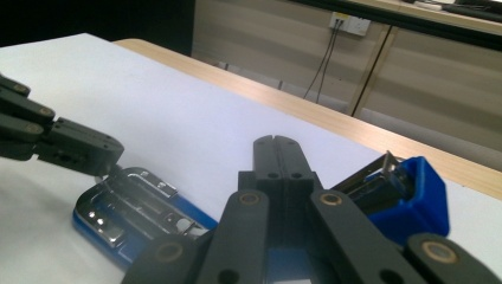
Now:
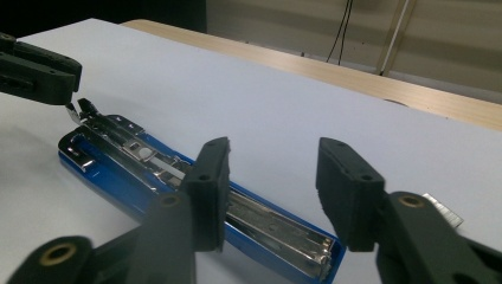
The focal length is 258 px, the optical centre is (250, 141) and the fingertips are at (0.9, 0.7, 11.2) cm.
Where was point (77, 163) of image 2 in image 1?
[103, 236]
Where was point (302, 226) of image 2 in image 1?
out of view
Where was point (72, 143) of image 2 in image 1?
[92, 205]
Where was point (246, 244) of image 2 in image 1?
out of view
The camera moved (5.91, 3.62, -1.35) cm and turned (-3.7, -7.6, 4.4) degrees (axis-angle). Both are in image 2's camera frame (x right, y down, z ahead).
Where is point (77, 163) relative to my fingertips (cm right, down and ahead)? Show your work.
Match in image 1: (103, 236)
Lens distortion: small
With the camera's turn undone = (103, 236) rotated by (3.7, 7.6, -4.4) degrees = (154, 221)
Disparity in x = 154 - 77 = 77 px
Pixels from centre = 154 - 250 = -96 px
Depth = (focal length × move right - pixels from centre × move ahead) / disparity = (258 × 5.91 - (-96) × (-1.35)) / 77 = (1524.78 - 129.6) / 77 = 1395.18 / 77 = 18.1 cm
Right of the camera ≈ -12.3 cm
Down from the camera ≈ 1.6 cm
From the fingertips = (right, down, depth) - fingertips = (-12.3, 1.6, 18.1) - (0.9, 0.7, 11.2) = (-13.2, 0.9, 6.9) cm
Between the fingers? no
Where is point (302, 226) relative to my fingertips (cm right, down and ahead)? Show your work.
Match in image 1: out of view, so can't triangulate
Estimated depth ≈ 11.8 cm
Right of the camera = (x - centre x) × depth / focal length = (302 - 250) × 11.8 / 258 = 2.4 cm
Down from the camera = (y - centre y) × depth / focal length = (226 - 141) × 11.8 / 258 = 3.9 cm
From the fingertips = (right, down, depth) - fingertips = (2.4, 3.9, 11.8) - (0.9, 0.7, 11.2) = (1.5, 3.2, 0.6) cm
Between the fingers? no
